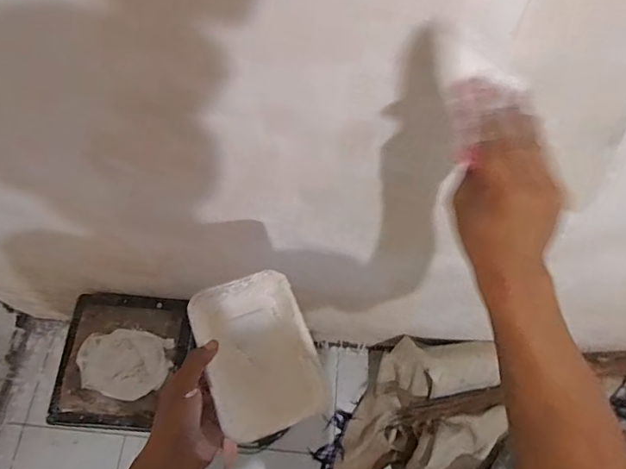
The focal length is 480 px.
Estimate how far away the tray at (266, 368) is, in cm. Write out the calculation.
Endpoints: (233, 280), (281, 429)
Actual size ≈ 17.4 cm
Size in pixels = √((281 − 233)² + (429 − 280)²) = 157 px
Distance = focal length × actual size / size in pixels = 480 × 17.4 / 157 = 53.2 cm
